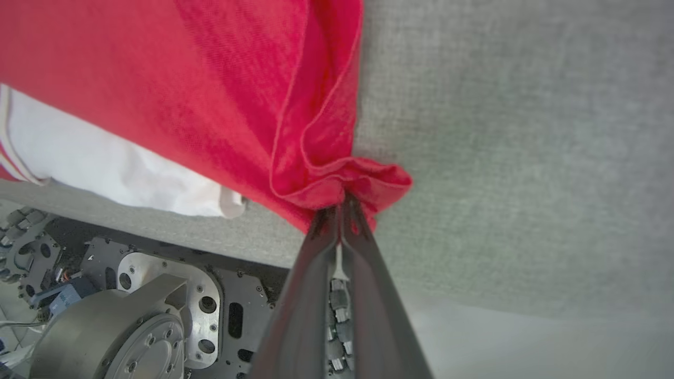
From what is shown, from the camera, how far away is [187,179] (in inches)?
5.27

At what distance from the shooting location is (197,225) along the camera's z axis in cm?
15.7
